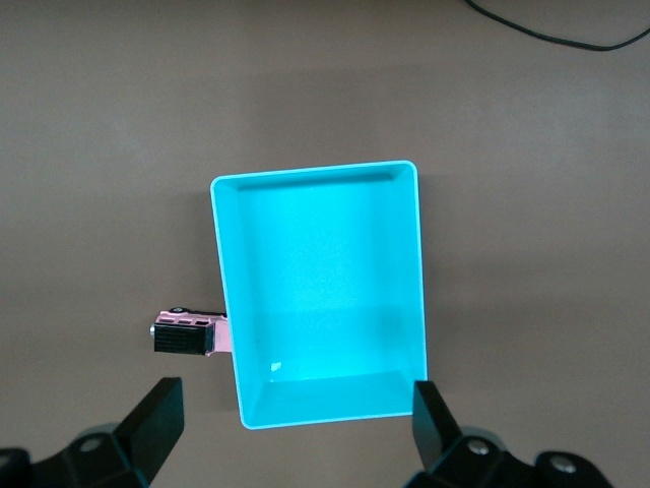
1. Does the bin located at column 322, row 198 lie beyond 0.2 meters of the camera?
Yes
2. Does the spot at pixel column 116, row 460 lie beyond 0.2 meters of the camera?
No
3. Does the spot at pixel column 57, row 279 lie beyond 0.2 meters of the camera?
Yes
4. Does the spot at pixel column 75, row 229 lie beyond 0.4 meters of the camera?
Yes
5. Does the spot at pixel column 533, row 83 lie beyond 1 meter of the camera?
No
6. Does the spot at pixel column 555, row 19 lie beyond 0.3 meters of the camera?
Yes
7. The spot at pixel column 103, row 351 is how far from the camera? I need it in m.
It's 0.585 meters away.
